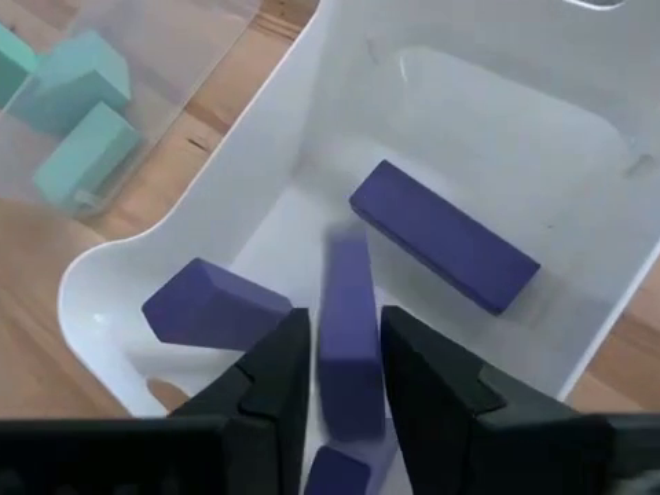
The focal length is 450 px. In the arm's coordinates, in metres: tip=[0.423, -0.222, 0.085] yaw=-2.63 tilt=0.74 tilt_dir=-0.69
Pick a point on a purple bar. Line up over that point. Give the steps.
Purple bar: at (348, 337)
Spot straight below the gripper: (350, 325)
Offset right in the image ≈ 0.001 m
Offset up in the image ≈ -0.004 m
Image right, in the arm's axes = (cos(yaw), sin(yaw)) = (cos(-2.63), sin(-2.63)) = (-0.872, -0.490)
Image up, in the arm's axes = (-sin(yaw), cos(yaw)) = (0.490, -0.872)
Move = offset right * image right + offset up * image up = 0.001 * (-0.872, -0.490) + (-0.004) * (0.490, -0.872) = (-0.003, 0.003) m
Target = tip + move = (0.423, -0.222) + (-0.003, 0.003) = (0.420, -0.219) m
Distance to move = sqrt((-0.003)^2 + 0.003^2) = 0.004 m
Already lined up (within 0.02 m)? 0.004 < 0.02, so yes
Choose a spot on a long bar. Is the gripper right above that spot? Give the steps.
Long bar: at (444, 255)
Spot straight below the gripper: (350, 325)
Offset right in the image ≈ 0.023 m
Offset up in the image ≈ 0.037 m
Image right, in the arm's axes = (cos(yaw), sin(yaw)) = (cos(-2.63), sin(-2.63)) = (-0.872, -0.490)
Image up, in the arm's axes = (-sin(yaw), cos(yaw)) = (0.490, -0.872)
Move = offset right * image right + offset up * image up = 0.023 * (-0.872, -0.490) + 0.037 * (0.490, -0.872) = (-0.002, -0.044) m
Target = tip + move = (0.423, -0.222) + (-0.002, -0.044) = (0.421, -0.266) m
Distance to move = sqrt((-0.002)^2 + (-0.044)^2) = 0.044 m
Lined up (within 0.02 m)? 0.044 >= 0.02, so no
